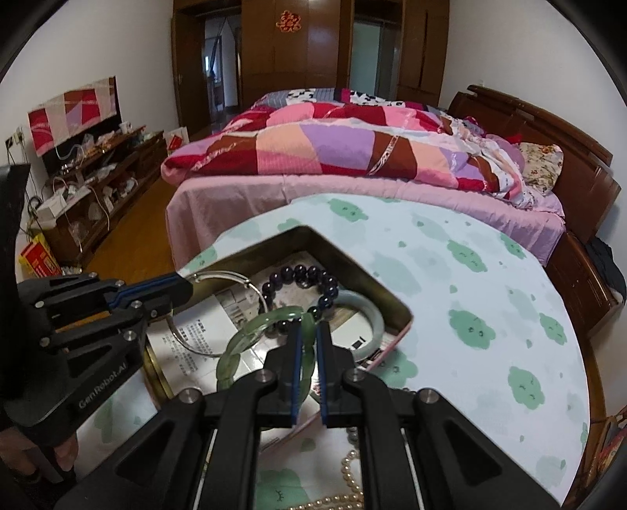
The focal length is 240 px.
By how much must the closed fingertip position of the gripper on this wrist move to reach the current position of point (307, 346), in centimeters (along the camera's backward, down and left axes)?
(1.8, 0.1, 0.0)

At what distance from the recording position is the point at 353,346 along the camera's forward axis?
202 millimetres

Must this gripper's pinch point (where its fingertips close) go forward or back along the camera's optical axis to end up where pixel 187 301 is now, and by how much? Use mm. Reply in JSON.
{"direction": "forward", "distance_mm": 24}

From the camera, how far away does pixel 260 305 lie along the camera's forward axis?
0.216m

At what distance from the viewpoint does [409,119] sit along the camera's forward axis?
0.905 m

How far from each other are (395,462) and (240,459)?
38 mm

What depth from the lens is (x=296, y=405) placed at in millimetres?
70

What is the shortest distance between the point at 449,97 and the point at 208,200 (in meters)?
3.186

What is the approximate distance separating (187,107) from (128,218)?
86.91 inches

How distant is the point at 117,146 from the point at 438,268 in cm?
212.7

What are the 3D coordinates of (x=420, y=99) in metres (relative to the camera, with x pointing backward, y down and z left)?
(-2.308, -2.214, -1.506)

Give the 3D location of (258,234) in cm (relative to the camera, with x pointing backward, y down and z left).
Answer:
(-29.1, -4.2, 5.9)

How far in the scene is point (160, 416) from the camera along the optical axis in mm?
53

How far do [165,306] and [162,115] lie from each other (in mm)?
3082

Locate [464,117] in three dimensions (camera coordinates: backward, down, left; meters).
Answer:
(-1.601, -1.451, -1.539)

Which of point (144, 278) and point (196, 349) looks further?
point (144, 278)

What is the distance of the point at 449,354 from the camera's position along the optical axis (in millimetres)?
194

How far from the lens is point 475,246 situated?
29.6cm

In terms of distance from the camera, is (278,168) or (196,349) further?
(278,168)

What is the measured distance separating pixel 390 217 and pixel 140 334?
33.4 centimetres

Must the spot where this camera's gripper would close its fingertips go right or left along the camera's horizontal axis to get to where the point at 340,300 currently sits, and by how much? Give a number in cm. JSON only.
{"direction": "right", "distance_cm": 3.1}

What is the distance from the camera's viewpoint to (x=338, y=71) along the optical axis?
2188 mm

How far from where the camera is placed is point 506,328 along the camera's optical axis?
20.4 centimetres

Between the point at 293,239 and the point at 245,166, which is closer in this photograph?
the point at 293,239

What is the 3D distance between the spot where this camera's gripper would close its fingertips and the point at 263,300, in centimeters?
9.7

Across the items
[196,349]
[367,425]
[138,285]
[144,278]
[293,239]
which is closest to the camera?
[367,425]

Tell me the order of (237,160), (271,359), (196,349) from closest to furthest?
(271,359) → (196,349) → (237,160)
